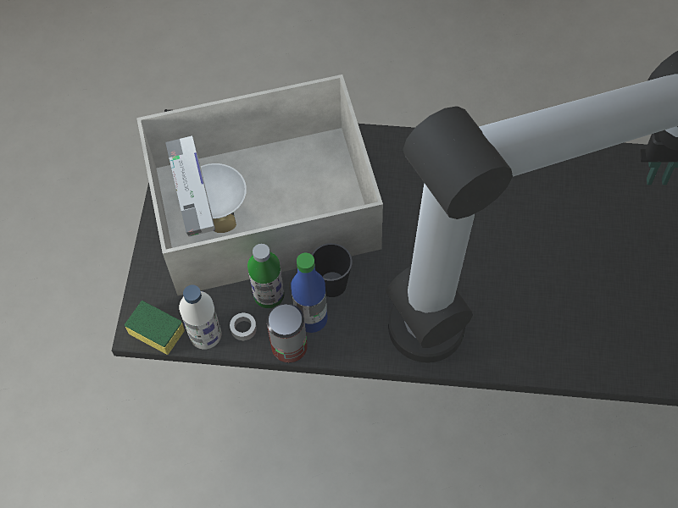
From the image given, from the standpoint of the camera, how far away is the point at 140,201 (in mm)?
2901

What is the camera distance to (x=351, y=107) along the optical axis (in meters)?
1.99

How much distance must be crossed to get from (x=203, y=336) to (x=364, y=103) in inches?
51.93

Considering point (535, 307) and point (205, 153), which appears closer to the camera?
point (535, 307)

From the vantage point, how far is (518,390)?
1921mm

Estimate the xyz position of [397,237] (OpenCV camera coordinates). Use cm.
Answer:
(11.4, -3.2, 205.2)

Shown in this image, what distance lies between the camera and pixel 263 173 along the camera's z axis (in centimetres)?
212.3

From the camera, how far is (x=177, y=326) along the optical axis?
1.93 metres

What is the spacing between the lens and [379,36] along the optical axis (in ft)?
10.35

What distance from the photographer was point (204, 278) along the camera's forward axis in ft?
6.46

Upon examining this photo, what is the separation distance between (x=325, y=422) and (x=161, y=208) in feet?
2.73

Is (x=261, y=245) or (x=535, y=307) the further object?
(x=535, y=307)

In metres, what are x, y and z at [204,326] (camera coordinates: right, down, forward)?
(-0.237, 0.128, 1.865)

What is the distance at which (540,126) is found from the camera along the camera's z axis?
4.955ft

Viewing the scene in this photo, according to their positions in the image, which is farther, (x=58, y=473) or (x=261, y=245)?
(x=58, y=473)

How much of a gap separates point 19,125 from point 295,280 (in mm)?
1524

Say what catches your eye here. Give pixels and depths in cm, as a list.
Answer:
- sponge (154, 327): 192.8 cm
- box (190, 186): 195.9 cm

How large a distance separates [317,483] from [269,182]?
0.81 meters
